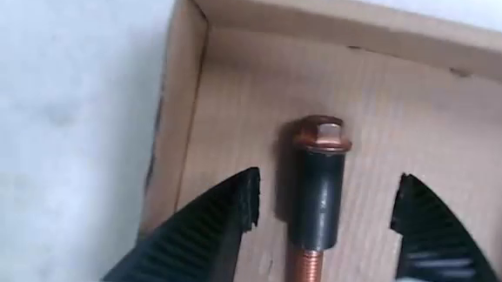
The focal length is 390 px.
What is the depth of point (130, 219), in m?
0.147
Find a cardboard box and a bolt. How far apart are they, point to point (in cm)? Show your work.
Cardboard box: pixel (444, 102), depth ≈ 14.4 cm
Bolt: pixel (322, 144), depth ≈ 13.2 cm
Offset across the image ≈ 4.8 cm
Depth offset = 14.4 − 13.2 = 1.2 cm
Total distance = √(offset across the image² + depth offset²) = √(4.8² + 1.2²) = 4.9 cm
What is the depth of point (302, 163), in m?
0.138
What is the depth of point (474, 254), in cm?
8.9
